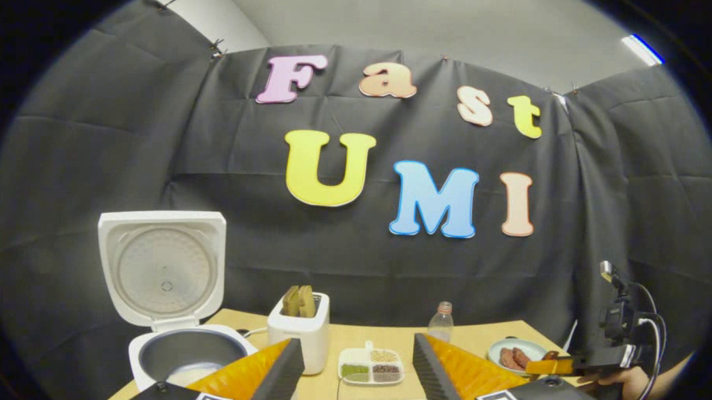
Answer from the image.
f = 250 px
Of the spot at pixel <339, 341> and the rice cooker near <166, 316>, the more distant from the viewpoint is the spot at pixel <339, 341>.
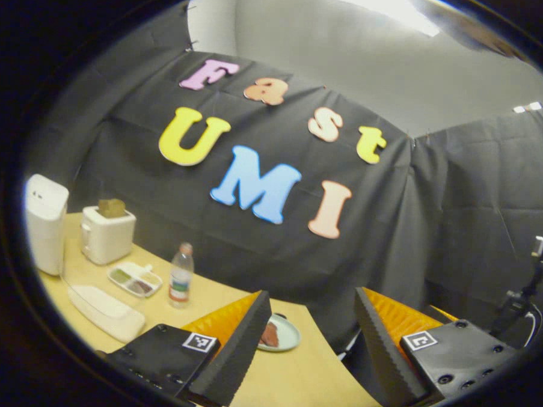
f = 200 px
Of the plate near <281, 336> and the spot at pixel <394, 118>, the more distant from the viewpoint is the spot at pixel <394, 118>.
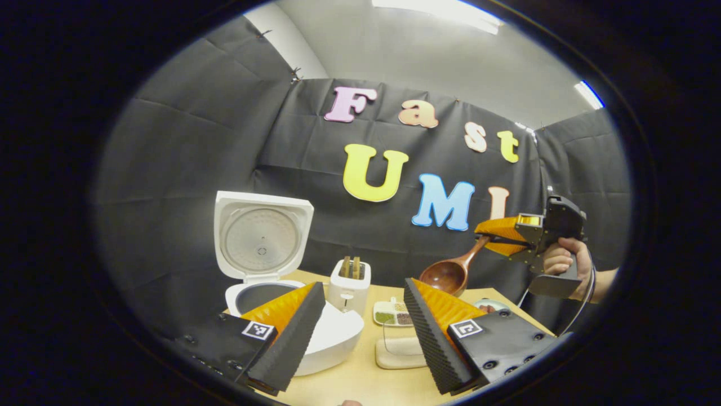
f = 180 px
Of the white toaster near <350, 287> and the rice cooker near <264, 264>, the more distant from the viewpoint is the white toaster.
